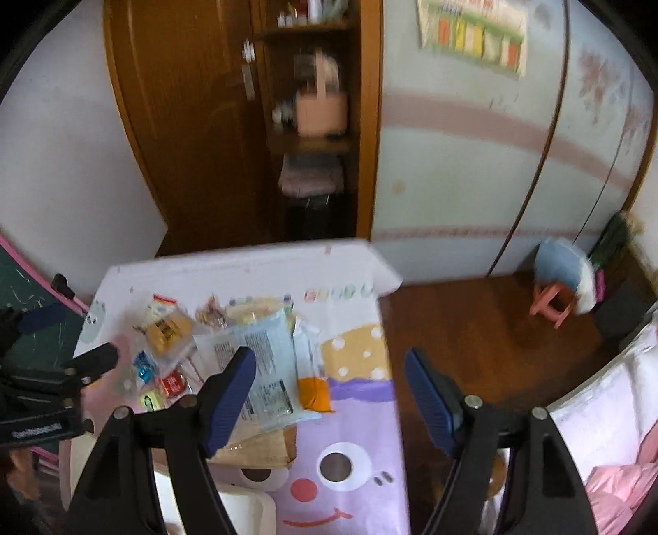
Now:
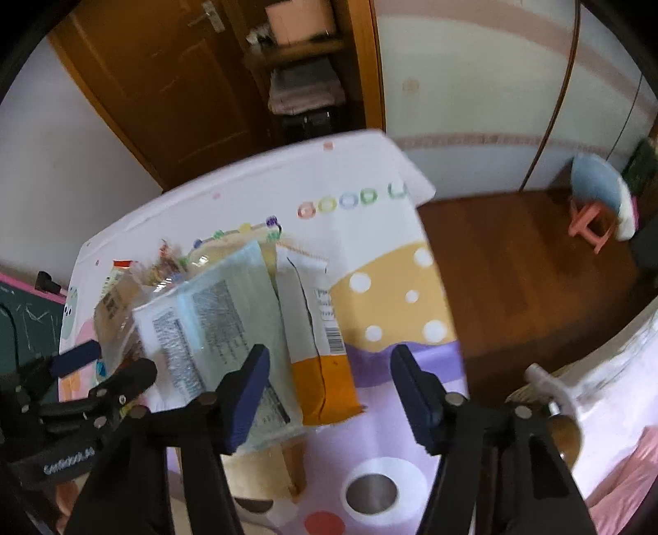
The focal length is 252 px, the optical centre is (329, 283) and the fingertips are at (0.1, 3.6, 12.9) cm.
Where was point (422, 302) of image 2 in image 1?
[372, 357]
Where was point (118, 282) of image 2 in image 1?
[168, 314]
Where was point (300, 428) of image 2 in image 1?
[297, 418]
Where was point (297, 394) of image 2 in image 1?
[299, 397]
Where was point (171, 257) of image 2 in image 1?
[217, 308]
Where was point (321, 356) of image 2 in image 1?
[314, 377]
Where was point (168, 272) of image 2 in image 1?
[214, 317]
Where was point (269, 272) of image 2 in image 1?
[289, 330]
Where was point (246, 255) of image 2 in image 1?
[278, 319]
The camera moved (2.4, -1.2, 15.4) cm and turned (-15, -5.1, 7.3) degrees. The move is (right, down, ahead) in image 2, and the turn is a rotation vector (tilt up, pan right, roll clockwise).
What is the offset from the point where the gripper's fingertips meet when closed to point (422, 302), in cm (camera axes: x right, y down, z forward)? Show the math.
Match in image 1: (372, 357)
Lens distortion: small
Without the rotation = (372, 357) rotated by (15, 5.1, -7.3) degrees = (398, 283)
Disparity in x = 398 − 422 = -24 px
Pixels from centre = 398 − 329 = 69 px
Depth = (focal length × move right − pixels from centre × move ahead) / disparity = (252 × 2.4 − 69 × 15.4) / (-24) = (604.8 − 1062.6) / (-24) = -457.8 / (-24) = 19.1 cm
Right of the camera ≈ 7.4 cm
Down from the camera ≈ 1.5 cm
Offset = (right, down, depth) − fingertips = (7.4, 1.5, 19.1) − (0.1, 3.6, 12.9) = (7.3, -2.1, 6.2) cm
Would the fingertips close on that exact spot? no
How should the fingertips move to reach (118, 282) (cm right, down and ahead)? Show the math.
Match in image 1: (168, 314)
Lens distortion: too large to triangulate
Estimated depth ≈ 21.0 cm
Right of the camera ≈ -23.9 cm
Down from the camera ≈ -0.1 cm
Offset = (right, down, depth) − fingertips = (-23.9, -0.1, 21.0) − (0.1, 3.6, 12.9) = (-24.0, -3.7, 8.1) cm
Would the fingertips close on that exact spot? no
